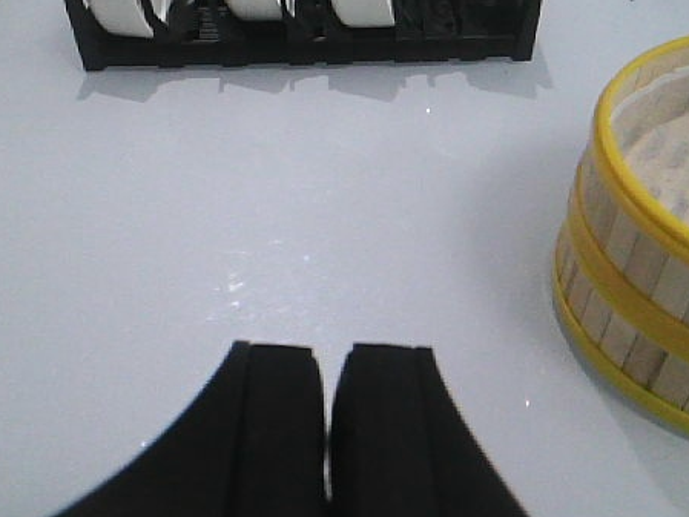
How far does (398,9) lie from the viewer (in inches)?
26.67

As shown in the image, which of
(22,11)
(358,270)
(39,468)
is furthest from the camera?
(22,11)

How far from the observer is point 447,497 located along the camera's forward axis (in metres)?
0.08

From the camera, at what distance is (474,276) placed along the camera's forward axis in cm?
49.8

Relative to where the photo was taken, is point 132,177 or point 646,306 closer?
point 646,306

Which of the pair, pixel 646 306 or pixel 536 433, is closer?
pixel 646 306

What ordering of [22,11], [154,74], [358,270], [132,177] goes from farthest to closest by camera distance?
[22,11]
[154,74]
[132,177]
[358,270]

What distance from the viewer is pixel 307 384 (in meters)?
0.10

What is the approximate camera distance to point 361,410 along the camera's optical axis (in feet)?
0.32

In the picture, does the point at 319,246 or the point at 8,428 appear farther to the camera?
the point at 319,246

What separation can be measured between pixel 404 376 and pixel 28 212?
1.651 feet

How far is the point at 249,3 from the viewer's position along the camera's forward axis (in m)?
0.64

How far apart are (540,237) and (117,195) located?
1.012 ft

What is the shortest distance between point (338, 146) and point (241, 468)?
520 mm

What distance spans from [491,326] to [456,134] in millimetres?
191

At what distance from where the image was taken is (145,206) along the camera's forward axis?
1.800 ft

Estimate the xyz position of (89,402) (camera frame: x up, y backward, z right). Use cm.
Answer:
(-8.3, -43.6, -14.7)

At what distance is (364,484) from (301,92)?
0.58 meters

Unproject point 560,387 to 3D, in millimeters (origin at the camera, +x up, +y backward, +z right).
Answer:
(-74, -441, 125)

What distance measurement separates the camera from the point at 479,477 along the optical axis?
0.09 meters

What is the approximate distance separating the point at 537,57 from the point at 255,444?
25.12 inches

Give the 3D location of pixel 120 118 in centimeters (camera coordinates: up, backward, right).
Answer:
(11.7, -62.1, -18.7)

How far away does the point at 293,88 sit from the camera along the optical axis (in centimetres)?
64.6
